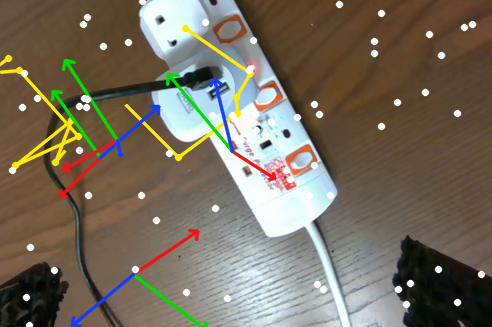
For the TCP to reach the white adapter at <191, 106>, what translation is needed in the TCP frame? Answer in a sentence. To land the fingertips on the white adapter at <191, 106>, translate the gripper 0.016 m to the left, 0.008 m up and 0.147 m forward.
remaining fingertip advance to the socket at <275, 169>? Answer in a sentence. In the pointing direction, the distance still to close between the jaws and the socket at <275, 169> is 0.159 m.
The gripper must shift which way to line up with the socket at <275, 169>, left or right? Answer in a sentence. Relative to my fingers, the socket at <275, 169> is on my right.
